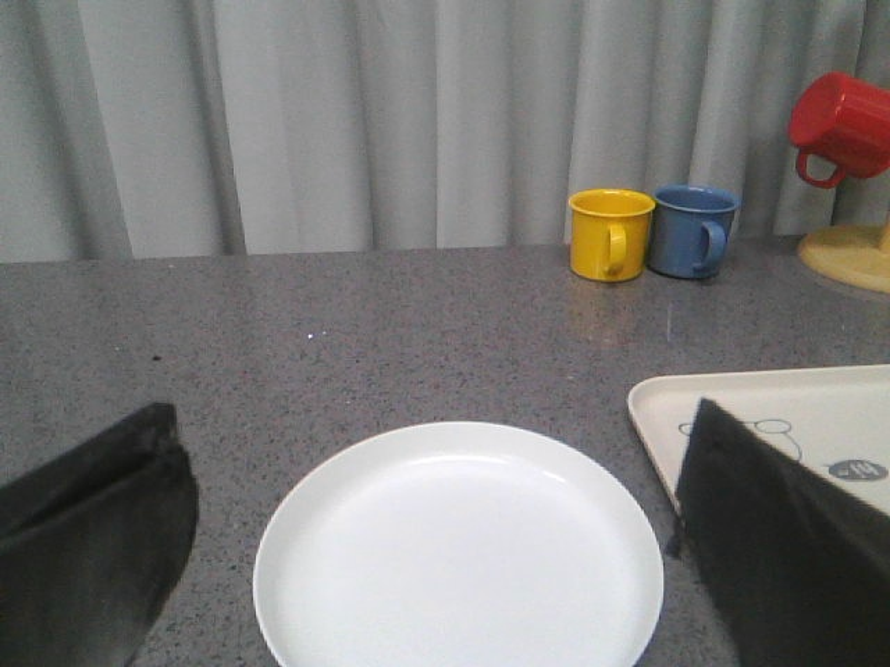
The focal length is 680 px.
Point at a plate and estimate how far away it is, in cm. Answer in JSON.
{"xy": [449, 542], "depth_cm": 35.2}
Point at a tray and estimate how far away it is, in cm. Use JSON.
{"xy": [823, 417], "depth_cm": 42.9}
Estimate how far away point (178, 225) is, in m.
0.71
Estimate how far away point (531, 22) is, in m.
0.65
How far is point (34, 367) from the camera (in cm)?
52.5
